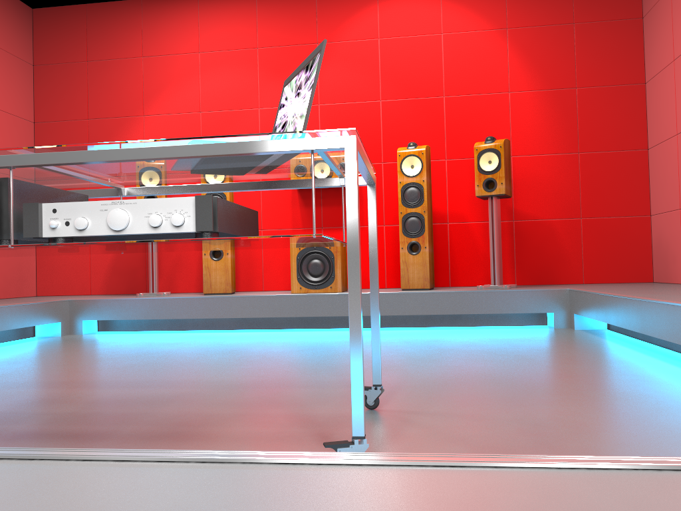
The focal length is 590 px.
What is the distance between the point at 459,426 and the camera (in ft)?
4.92

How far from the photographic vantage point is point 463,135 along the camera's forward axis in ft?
15.1

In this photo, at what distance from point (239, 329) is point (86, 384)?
2008 millimetres

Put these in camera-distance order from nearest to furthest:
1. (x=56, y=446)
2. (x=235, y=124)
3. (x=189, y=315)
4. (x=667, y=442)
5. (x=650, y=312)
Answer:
(x=667, y=442), (x=56, y=446), (x=650, y=312), (x=189, y=315), (x=235, y=124)

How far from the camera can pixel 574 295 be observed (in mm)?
3612

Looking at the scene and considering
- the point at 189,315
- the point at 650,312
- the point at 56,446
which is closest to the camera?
the point at 56,446

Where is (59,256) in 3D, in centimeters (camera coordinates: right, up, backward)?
(-240, -1, -505)

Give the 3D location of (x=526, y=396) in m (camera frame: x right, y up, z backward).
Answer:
(0.57, -0.44, -1.82)

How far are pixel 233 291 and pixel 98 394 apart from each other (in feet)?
7.70

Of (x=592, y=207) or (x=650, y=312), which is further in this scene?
(x=592, y=207)

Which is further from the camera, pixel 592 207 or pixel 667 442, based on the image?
pixel 592 207

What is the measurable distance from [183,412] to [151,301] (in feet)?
8.26

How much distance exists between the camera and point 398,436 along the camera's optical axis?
1424 millimetres

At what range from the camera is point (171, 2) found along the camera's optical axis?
195 inches

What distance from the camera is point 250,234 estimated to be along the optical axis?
1.53 meters

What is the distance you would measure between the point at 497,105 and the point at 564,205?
935 millimetres

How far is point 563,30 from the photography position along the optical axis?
4.54 m

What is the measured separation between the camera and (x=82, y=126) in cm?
504

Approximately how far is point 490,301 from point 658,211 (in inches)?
61.3

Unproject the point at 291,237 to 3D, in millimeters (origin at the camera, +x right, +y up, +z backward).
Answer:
(-101, 37, -1222)

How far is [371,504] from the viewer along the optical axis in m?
0.39

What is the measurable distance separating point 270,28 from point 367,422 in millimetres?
4060

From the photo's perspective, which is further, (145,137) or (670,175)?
(145,137)
